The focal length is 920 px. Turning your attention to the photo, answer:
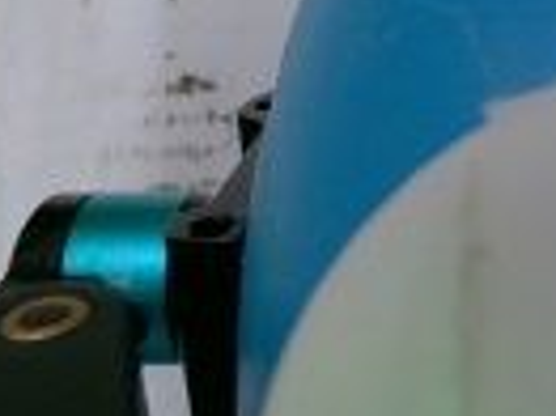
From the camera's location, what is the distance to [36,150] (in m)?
0.326

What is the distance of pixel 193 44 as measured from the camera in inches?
12.32

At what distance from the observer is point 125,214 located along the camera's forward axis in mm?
111

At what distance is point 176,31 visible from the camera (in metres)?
0.315

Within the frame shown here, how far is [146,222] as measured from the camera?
110mm

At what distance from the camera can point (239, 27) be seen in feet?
1.014

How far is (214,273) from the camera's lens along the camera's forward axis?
10.4 cm

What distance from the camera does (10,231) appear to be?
0.328 meters

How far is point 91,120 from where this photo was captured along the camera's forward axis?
32.1 cm
